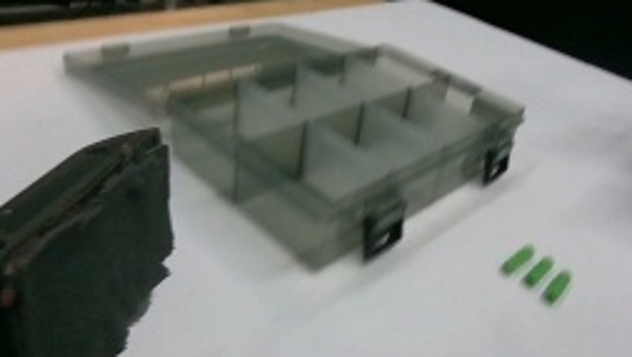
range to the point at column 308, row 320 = 24 cm
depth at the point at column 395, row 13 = 65 cm
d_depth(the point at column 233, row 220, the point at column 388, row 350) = 6 cm
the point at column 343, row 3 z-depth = 72 cm
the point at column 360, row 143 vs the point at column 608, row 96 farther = the point at column 608, row 96
